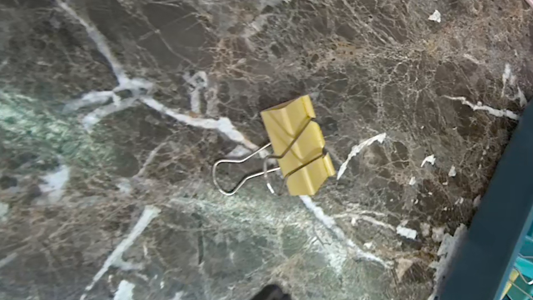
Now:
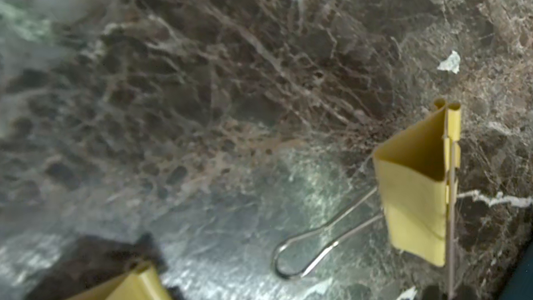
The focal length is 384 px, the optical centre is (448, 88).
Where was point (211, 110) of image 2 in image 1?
[327, 29]
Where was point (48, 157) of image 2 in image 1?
[271, 41]
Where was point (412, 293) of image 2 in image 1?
[432, 159]
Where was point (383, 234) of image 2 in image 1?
[410, 113]
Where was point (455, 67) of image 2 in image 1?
[438, 19]
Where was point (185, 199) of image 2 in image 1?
[317, 71]
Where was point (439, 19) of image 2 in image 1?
out of view
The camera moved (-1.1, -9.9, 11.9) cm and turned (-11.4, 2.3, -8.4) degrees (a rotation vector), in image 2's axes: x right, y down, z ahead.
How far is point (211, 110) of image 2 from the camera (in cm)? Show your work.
Match in image 1: (327, 29)
Lens distortion: small
Corrected for the turn = (327, 29) rotated by (11.4, -2.3, 8.4) degrees = (319, -74)
Disparity in y = -74 - 110 = -184 px
Pixels from centre = -74 - 88 = -162 px
Depth = (focal length * move down - pixels from centre * move ahead) / disparity = (384 * (-9.9) - (-162) * 11.9) / (-184) = (-3801.6 - (-1927.8)) / (-184) = -1873.8 / (-184) = 10.2 cm
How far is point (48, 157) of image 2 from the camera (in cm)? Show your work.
Match in image 1: (271, 41)
Lens distortion: small
Corrected for the turn = (271, 41) rotated by (11.4, -2.3, 8.4) degrees = (257, -70)
Disparity in y = -70 - 157 = -227 px
Pixels from centre = -70 - 88 = -158 px
Depth = (focal length * move down - pixels from centre * move ahead) / disparity = (384 * (-9.9) - (-158) * 11.9) / (-227) = (-3801.6 - (-1880.2)) / (-227) = -1921.4 / (-227) = 8.5 cm
